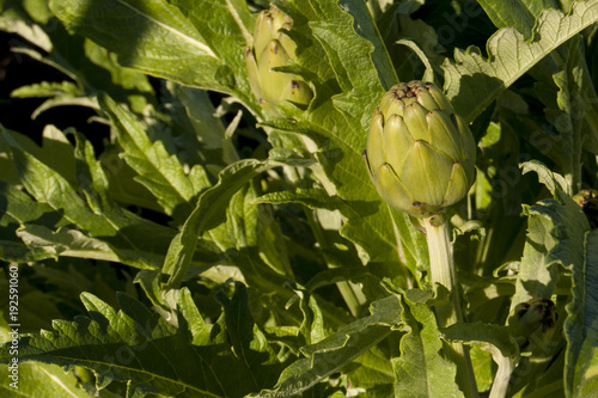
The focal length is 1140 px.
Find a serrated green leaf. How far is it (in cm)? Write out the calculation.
Position in the image: (337, 349)
Edges: (251, 396), (398, 306)
Size in pixels = √((398 − 251)² + (396 − 306)²) = 172 px
True size ≈ 12.4 cm
Distance = focal length × true size ÷ size in pixels = 1140 × 12.4 ÷ 172 = 82.2 cm
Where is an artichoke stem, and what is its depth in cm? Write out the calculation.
Position in the image: (451, 308)
Edges: (432, 218), (468, 397)
Size in pixels = √((468 − 432)² + (397 − 218)²) = 183 px
True size ≈ 14.0 cm
Distance = focal length × true size ÷ size in pixels = 1140 × 14.0 ÷ 183 = 87.2 cm
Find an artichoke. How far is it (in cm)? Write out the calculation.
Position in the image: (420, 151)
Edges: (404, 83), (433, 215)
Size in pixels = √((433 − 404)² + (215 − 83)²) = 135 px
True size ≈ 9.6 cm
Distance = focal length × true size ÷ size in pixels = 1140 × 9.6 ÷ 135 = 81.1 cm
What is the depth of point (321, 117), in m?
0.943
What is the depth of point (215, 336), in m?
0.947
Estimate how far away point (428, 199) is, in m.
0.819
